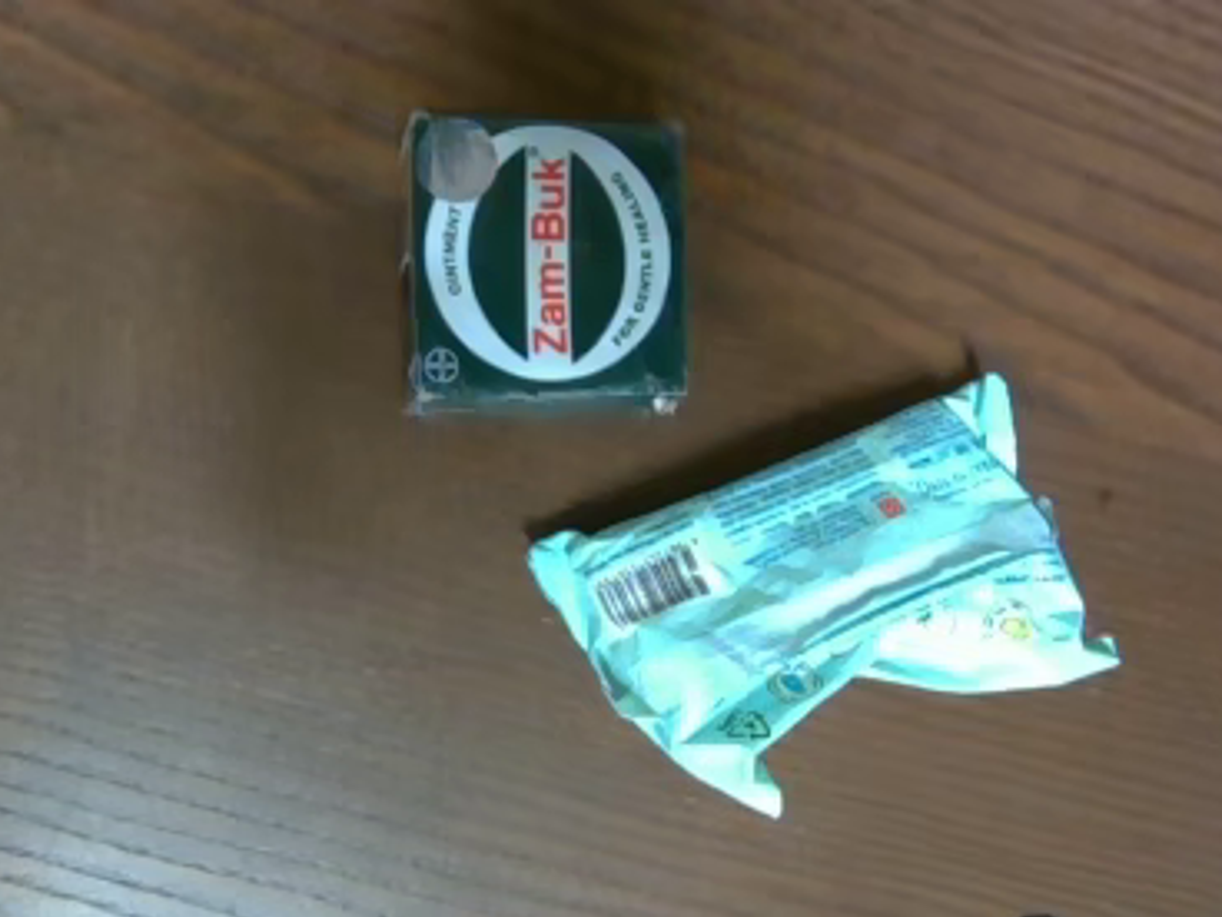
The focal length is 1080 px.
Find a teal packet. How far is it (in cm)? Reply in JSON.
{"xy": [865, 563], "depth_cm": 24.0}
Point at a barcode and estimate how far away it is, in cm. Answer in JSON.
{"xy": [659, 583], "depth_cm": 24.4}
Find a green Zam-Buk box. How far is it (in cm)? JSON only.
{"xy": [549, 197], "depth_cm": 23.8}
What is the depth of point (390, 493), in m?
0.26
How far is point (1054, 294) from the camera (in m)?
0.28
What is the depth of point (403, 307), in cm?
25.8
